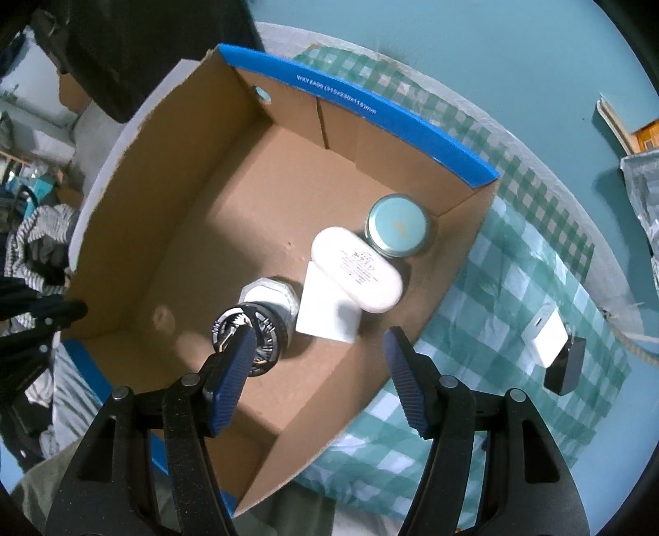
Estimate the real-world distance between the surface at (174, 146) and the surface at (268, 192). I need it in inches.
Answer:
4.0 inches
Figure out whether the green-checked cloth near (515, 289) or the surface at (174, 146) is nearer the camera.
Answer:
the surface at (174, 146)
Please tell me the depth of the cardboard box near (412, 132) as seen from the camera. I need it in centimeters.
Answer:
12.7 centimeters
